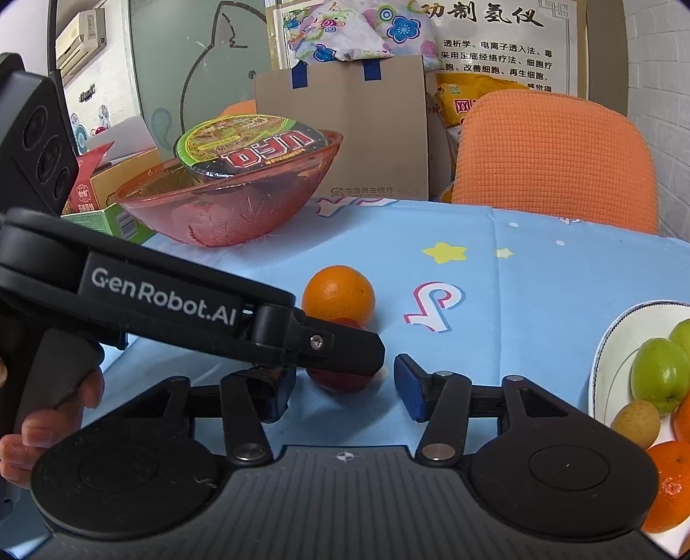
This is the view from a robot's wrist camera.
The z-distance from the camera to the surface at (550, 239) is 0.273 m.
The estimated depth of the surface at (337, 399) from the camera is 0.160 m.
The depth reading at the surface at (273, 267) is 0.280 m.
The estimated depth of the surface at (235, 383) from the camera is 0.087 m.
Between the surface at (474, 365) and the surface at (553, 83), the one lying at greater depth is the surface at (553, 83).
